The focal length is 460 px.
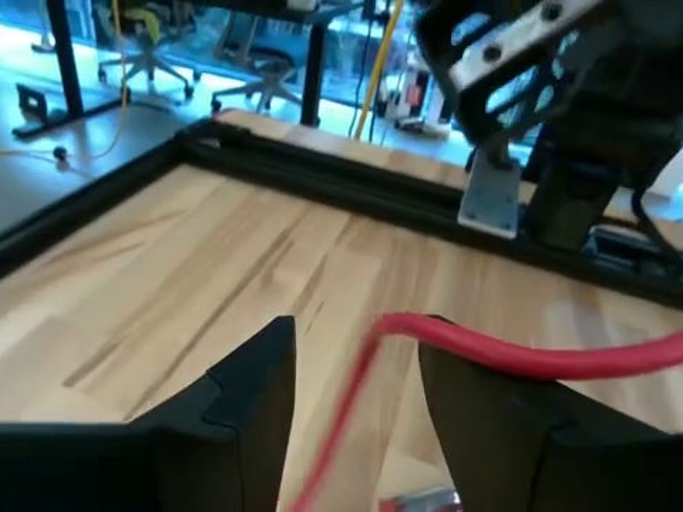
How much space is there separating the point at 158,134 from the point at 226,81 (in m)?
0.893

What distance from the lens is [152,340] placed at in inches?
10.78

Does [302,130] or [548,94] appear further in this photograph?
[302,130]

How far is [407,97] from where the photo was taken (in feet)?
9.750

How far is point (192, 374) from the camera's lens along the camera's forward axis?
25.8 centimetres

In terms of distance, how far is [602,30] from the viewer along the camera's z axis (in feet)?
0.507

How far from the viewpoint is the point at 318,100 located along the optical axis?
197.8cm

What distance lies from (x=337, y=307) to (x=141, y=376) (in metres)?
0.137

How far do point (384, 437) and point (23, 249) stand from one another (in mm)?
275

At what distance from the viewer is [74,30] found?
10.545ft

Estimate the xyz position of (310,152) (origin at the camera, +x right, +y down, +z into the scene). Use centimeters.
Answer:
(-3.4, -11.0, 49.2)

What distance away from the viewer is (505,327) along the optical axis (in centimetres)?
33.8

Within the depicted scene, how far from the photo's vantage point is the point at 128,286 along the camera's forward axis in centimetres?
30.8

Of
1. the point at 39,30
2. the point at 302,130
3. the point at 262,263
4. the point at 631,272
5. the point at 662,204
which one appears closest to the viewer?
the point at 262,263

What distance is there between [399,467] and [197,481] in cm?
21.5

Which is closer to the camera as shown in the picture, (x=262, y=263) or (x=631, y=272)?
(x=262, y=263)

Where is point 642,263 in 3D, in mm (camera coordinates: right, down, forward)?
(248, 7, 398)

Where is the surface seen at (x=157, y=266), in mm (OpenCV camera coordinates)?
(-137, 8, 330)

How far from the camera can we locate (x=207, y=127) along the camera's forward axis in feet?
1.606

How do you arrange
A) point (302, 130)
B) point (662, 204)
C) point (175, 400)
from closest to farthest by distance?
1. point (175, 400)
2. point (302, 130)
3. point (662, 204)

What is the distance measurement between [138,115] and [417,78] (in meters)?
1.699

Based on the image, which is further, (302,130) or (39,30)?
(39,30)

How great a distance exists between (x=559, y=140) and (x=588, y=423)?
33.6cm
